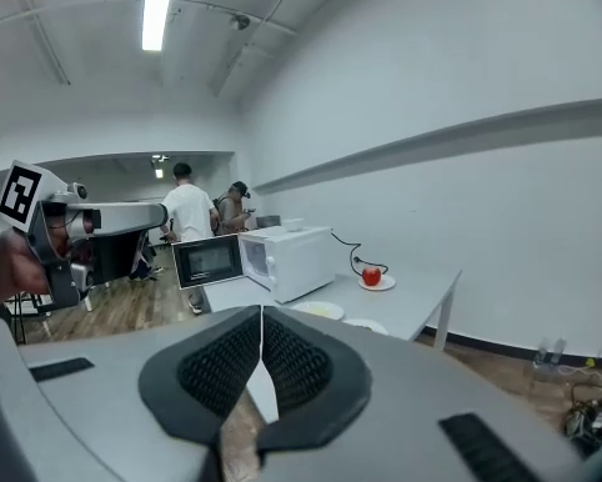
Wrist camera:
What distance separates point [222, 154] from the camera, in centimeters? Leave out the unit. 282.1
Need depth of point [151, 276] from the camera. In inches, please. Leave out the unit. 127.6
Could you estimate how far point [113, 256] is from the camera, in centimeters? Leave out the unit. 16.0
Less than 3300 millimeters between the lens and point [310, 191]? Yes
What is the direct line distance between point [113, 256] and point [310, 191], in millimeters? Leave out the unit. 2125
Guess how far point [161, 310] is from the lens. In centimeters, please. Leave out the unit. 201.2
